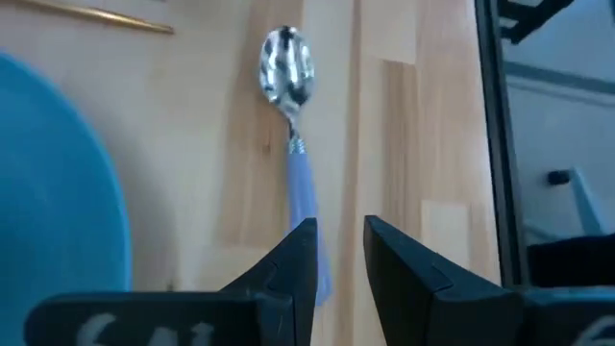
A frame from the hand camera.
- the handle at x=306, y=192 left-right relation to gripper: left
